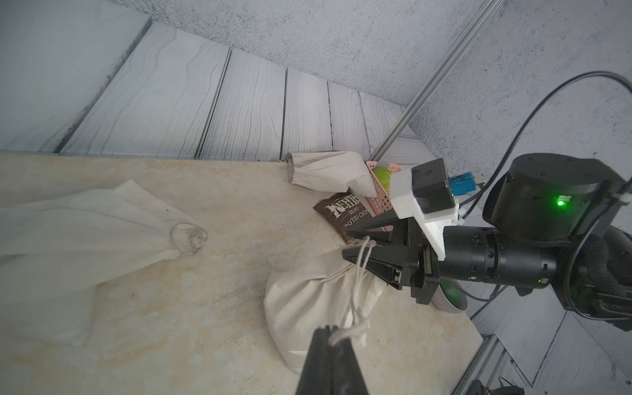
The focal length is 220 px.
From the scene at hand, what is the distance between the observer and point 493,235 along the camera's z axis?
21.3 cm

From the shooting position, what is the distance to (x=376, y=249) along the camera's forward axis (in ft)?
0.77

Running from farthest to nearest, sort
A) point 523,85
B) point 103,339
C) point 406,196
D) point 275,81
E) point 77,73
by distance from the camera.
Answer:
point 523,85 > point 275,81 > point 77,73 > point 103,339 > point 406,196

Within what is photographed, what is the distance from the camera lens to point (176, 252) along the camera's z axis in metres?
0.33

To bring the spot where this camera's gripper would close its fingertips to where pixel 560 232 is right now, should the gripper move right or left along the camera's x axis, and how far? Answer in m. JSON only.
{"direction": "right", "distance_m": 0.185}

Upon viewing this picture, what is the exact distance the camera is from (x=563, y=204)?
15.8 centimetres

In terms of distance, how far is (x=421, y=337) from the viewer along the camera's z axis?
55.5cm

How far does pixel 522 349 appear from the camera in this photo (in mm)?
667

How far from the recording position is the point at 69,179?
0.37 m

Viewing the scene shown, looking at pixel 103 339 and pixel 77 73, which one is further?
pixel 77 73

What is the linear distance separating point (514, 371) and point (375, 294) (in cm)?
69.5

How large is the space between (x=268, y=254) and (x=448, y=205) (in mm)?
388

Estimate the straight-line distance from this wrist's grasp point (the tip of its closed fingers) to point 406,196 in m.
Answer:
0.11

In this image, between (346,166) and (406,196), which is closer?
(406,196)

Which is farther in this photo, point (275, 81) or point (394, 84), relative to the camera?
point (394, 84)

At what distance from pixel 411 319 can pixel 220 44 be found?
709 mm

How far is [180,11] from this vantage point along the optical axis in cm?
34.8

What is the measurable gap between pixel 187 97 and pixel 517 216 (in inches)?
20.88

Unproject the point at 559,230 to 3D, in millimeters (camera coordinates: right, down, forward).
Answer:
(183, 15, 171)

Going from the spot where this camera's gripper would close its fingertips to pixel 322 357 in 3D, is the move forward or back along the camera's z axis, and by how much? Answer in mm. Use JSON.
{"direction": "back", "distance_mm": 22}

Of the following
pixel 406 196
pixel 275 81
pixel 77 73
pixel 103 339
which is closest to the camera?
pixel 406 196

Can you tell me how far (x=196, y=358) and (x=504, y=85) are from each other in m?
0.96

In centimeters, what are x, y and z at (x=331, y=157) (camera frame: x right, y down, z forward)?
(2.7, -14.7, 67.3)

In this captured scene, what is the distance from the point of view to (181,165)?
19.23 inches

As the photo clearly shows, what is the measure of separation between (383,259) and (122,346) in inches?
14.05

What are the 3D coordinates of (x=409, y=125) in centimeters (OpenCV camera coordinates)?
(34.0, -30.7, 86.6)

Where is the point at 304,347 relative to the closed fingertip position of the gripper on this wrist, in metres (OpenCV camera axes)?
(-0.025, 0.121, 0.198)
